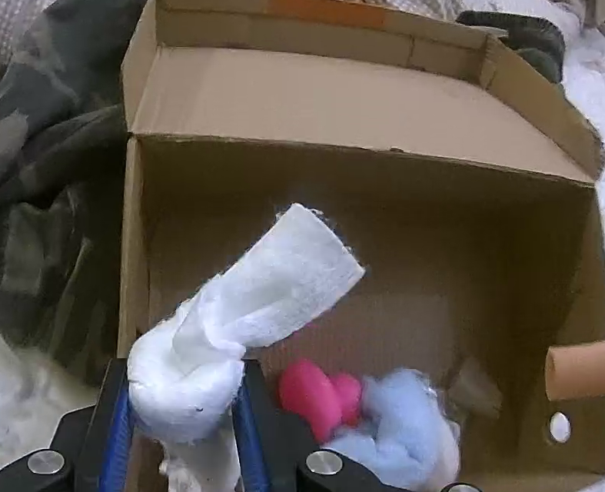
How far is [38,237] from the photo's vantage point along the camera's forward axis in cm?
25.0

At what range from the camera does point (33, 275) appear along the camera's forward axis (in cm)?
24.0

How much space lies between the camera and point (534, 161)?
264 millimetres

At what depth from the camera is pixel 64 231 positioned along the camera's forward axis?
25.1 centimetres

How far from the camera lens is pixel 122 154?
0.962ft

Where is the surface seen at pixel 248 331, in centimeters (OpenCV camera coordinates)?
(-1.3, 2.1, 11.4)

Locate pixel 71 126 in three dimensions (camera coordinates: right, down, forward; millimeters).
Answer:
(-150, -82, 281)

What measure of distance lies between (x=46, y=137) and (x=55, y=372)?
0.155 metres

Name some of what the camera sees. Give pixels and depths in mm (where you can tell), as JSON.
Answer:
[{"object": "tan cardboard tube", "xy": [589, 373]}, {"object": "knotted white cloth", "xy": [243, 309], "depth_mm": 115}, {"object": "light blue plush", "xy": [400, 420], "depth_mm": 241}, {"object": "dark camouflage garment", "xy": [28, 186], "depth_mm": 257}, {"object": "pink soft toy", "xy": [316, 392], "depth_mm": 251}, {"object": "whole open cardboard box", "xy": [366, 217], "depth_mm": 321}]

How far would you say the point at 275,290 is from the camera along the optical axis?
4.61 inches

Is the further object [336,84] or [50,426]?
[336,84]

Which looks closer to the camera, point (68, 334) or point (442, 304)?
point (68, 334)

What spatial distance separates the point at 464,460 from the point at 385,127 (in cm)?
23.0

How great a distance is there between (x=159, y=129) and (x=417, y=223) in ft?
0.654

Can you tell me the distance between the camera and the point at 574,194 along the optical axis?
27.8 centimetres

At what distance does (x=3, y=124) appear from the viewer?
0.799 ft

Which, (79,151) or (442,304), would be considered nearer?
(79,151)

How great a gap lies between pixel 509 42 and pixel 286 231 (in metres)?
0.358
